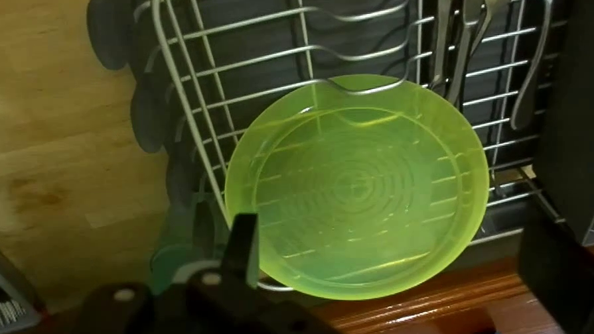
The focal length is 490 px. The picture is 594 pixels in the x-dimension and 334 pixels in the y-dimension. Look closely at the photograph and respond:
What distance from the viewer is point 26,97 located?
40.7 cm

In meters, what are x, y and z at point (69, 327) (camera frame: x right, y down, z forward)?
(-0.287, 0.203, 0.609)

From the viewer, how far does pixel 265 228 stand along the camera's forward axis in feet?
1.172

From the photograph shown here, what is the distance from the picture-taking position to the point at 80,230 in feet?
1.682

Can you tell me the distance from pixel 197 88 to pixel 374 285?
0.190 metres

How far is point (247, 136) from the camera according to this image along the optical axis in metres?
0.385

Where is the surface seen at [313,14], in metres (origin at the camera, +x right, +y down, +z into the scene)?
(0.012, -0.111, 0.357)

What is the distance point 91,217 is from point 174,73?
0.925ft

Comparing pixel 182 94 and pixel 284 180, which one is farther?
pixel 284 180

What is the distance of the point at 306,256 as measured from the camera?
0.343 meters

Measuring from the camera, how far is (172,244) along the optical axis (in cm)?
41.0

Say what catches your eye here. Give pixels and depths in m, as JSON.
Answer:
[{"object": "translucent green plate", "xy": [359, 189], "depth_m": 0.364}]

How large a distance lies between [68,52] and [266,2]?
0.168 m

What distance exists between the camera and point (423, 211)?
342 millimetres

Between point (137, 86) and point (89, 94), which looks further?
point (89, 94)

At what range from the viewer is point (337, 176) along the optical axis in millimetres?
372

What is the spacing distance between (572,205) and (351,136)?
218mm

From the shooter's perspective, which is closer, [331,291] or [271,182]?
[331,291]
